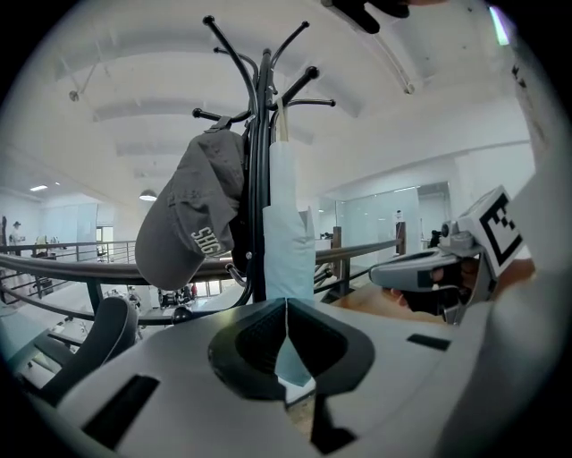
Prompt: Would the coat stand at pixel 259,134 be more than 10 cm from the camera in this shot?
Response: Yes.

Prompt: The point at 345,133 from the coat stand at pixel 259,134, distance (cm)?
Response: I'd say 383.3 cm.

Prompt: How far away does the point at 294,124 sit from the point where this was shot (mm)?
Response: Roughly 2813 mm.

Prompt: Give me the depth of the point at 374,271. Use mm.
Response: Estimated at 155 mm.

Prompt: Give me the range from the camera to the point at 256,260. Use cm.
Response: About 20.5 cm.

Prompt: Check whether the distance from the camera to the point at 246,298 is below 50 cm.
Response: Yes.

